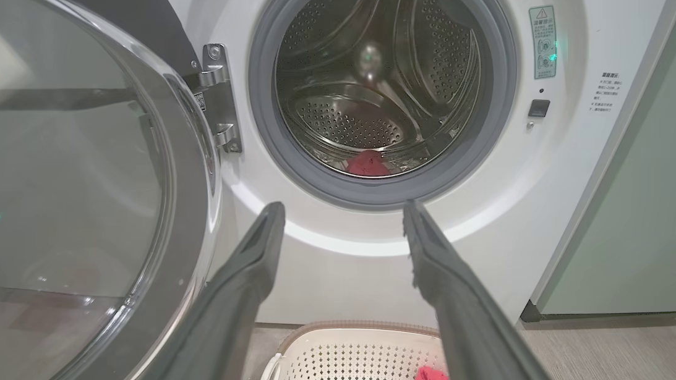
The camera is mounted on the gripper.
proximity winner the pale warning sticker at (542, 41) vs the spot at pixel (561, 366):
The pale warning sticker at (542, 41)
